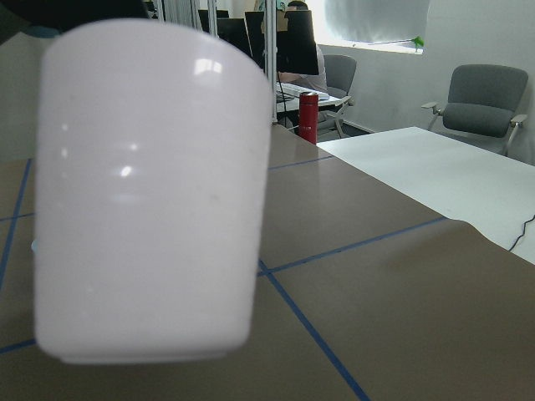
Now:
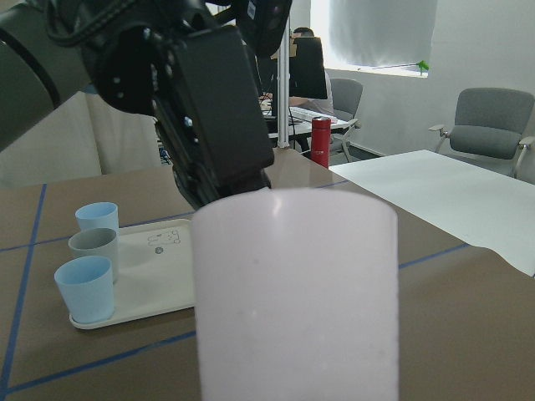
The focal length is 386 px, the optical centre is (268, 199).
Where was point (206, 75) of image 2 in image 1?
hidden
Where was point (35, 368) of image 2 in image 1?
[13, 334]
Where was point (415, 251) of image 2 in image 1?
[393, 224]
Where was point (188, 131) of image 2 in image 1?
moved
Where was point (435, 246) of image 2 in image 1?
[412, 218]
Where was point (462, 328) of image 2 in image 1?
[431, 296]
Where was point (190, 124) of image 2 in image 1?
hidden
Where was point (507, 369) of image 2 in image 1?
[470, 334]
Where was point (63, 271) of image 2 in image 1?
hidden
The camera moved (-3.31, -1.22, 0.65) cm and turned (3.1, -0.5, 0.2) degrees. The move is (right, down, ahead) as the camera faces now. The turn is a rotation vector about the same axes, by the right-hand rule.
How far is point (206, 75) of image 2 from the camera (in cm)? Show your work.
Match in image 1: hidden, so can't triangulate
Estimated depth: about 18.9 cm
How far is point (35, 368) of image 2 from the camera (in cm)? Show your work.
Match in image 1: (13, 334)
Lens distortion: small
Without the rotation = (13, 334) rotated by (-3.1, 0.5, -0.2) degrees = (13, 358)
Disparity in x = 13 - 35 = -22 px
Pixels from centre = 13 - 268 = -255 px
Depth = (focal length * move right - pixels from centre * move ahead) / disparity = (386 * (-3.31) - (-255) * 0.65) / (-22) = (-1277.66 - (-165.75)) / (-22) = -1111.91 / (-22) = 50.5 cm
